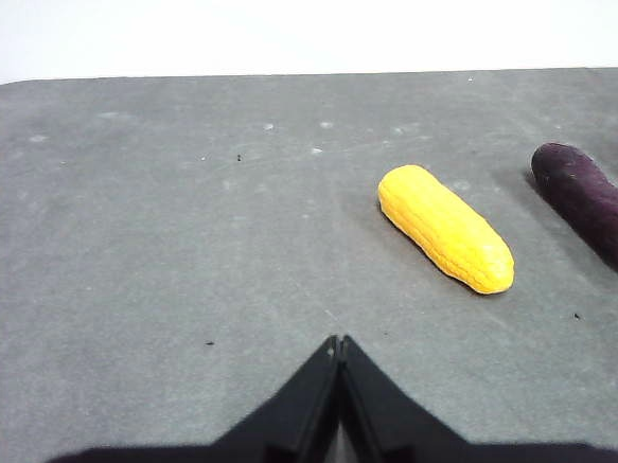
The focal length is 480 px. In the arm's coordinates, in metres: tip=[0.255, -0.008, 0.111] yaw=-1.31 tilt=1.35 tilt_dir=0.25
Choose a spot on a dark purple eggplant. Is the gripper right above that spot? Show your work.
Dark purple eggplant: at (594, 201)
Spot straight below the gripper: below the picture
Error right in the picture: about 0.186 m
Error up in the picture: about 0.215 m
Picture right, in the arm's axes = (cos(yaw), sin(yaw)) = (cos(-1.31), sin(-1.31)) = (0.258, -0.966)
Picture up, in the arm's axes = (-sin(yaw), cos(yaw)) = (0.966, 0.258)
Move = error right * picture right + error up * picture up = 0.186 * (0.258, -0.966) + 0.215 * (0.966, 0.258) = (0.256, -0.124) m
Target = tip + move = (0.255, -0.008) + (0.256, -0.124) = (0.511, -0.132) m
Length of the move = sqrt(0.256^2 + (-0.124)^2) = 0.284 m
Lined up (within 0.02 m)? 0.284 >= 0.02, so no
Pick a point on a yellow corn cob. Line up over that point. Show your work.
Yellow corn cob: at (446, 228)
Spot straight below the gripper: below the picture
Error right in the picture: about 0.073 m
Error up in the picture: about 0.177 m
Picture right, in the arm's axes = (cos(yaw), sin(yaw)) = (cos(-1.31), sin(-1.31)) = (0.258, -0.966)
Picture up, in the arm's axes = (-sin(yaw), cos(yaw)) = (0.966, 0.258)
Move = error right * picture right + error up * picture up = 0.073 * (0.258, -0.966) + 0.177 * (0.966, 0.258) = (0.190, -0.025) m
Target = tip + move = (0.255, -0.008) + (0.190, -0.025) = (0.445, -0.033) m
Length of the move = sqrt(0.190^2 + (-0.025)^2) = 0.192 m
Already lined up (within 0.02 m)? 0.192 >= 0.02, so no
